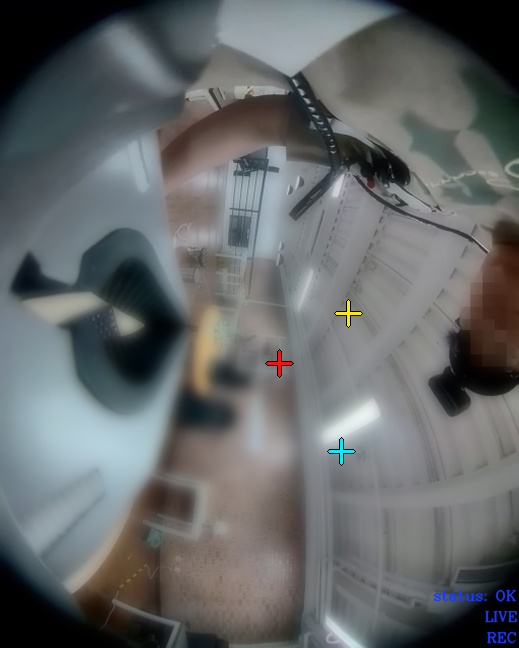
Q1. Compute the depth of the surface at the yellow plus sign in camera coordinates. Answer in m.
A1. 2.70 metres.

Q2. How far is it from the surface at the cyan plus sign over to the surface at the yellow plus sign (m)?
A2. 2.51 metres.

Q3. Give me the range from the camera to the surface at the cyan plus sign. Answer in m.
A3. 2.04 metres.

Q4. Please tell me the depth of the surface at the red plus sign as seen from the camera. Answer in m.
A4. 2.99 metres.

